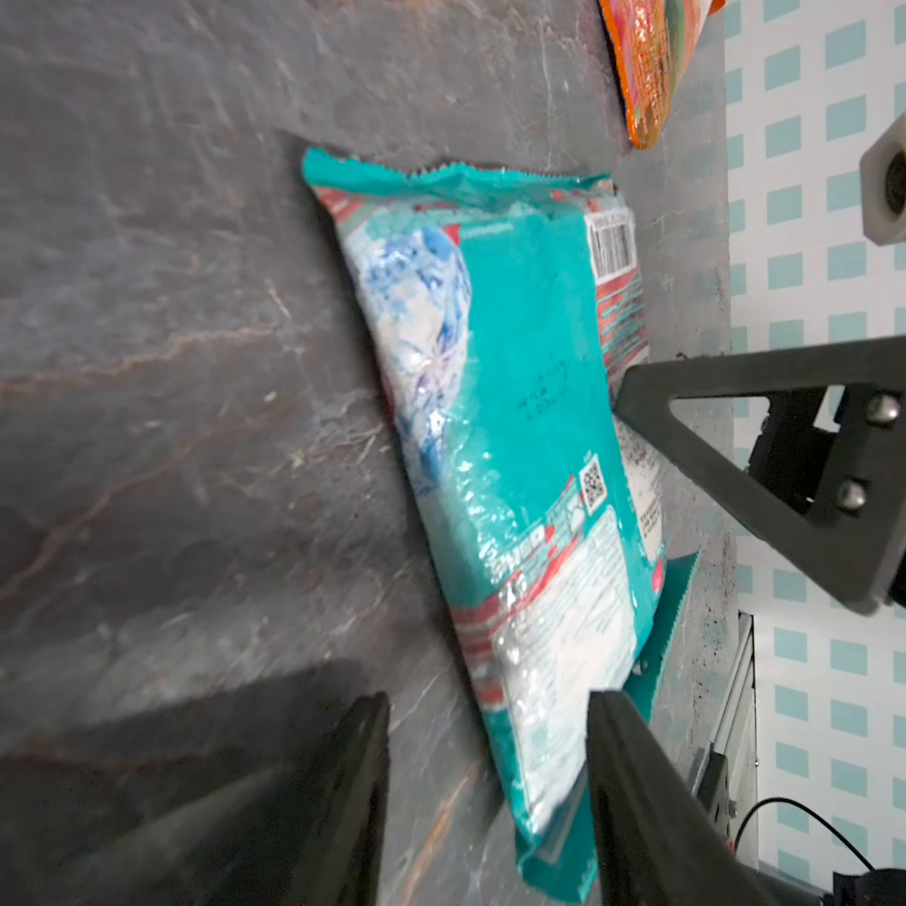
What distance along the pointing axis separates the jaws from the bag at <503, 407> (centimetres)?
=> 3.9
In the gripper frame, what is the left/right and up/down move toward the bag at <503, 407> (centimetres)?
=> right 0.5 and up 4.4
